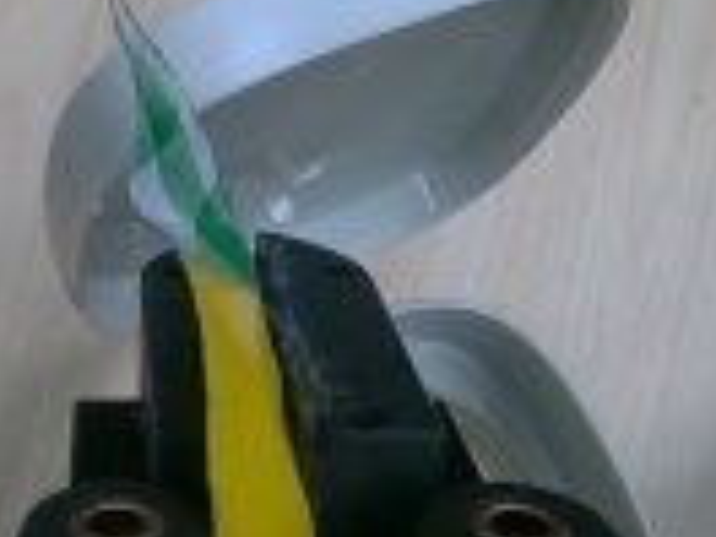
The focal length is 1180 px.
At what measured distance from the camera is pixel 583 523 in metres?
0.076

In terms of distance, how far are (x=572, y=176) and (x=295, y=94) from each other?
19.4 centimetres

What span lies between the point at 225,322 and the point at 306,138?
75 millimetres

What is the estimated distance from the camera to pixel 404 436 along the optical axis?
83 millimetres

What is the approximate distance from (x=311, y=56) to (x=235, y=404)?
46 mm

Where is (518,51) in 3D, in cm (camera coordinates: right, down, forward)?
(2.1, -2.9, 16.5)

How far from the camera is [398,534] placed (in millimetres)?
82

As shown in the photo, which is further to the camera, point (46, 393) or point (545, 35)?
point (46, 393)

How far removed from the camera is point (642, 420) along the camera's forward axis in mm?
318

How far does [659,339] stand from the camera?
326 millimetres

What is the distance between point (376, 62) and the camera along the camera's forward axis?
15.5cm

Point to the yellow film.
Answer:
(252, 534)

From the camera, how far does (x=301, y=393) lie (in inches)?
3.50

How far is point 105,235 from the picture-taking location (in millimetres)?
133

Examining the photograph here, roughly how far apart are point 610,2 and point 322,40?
0.142 feet

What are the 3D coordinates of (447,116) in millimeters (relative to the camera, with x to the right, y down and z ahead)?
(12, -22, 178)

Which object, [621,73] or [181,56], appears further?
[621,73]

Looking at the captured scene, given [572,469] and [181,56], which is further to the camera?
[572,469]
